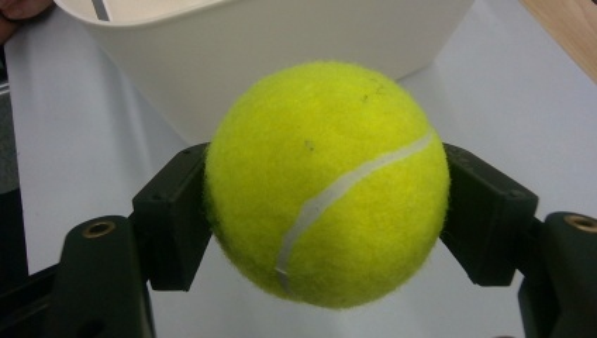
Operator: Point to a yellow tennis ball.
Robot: <327, 185>
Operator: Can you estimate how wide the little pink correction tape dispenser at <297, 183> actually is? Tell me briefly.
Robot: I can't see the little pink correction tape dispenser here.
